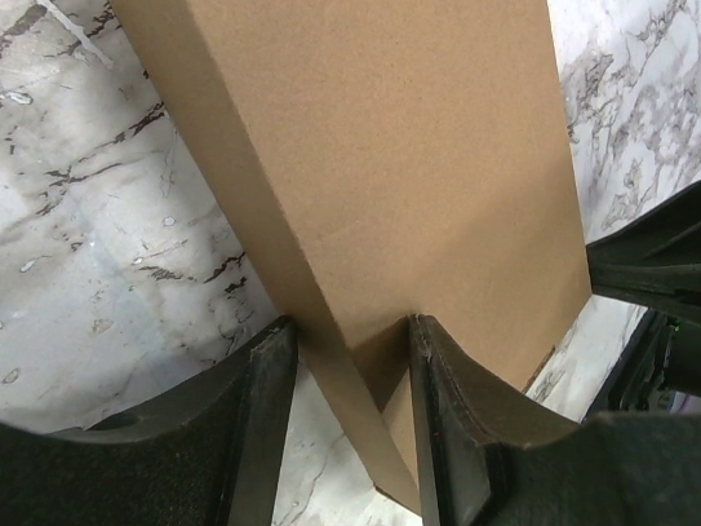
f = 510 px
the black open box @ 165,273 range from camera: Not in the image.
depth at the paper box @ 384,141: 12.8 centimetres.
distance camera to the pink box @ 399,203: Not in this picture.
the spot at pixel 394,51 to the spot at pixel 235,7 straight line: 4.4 centimetres.
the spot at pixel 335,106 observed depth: 11.6 centimetres.
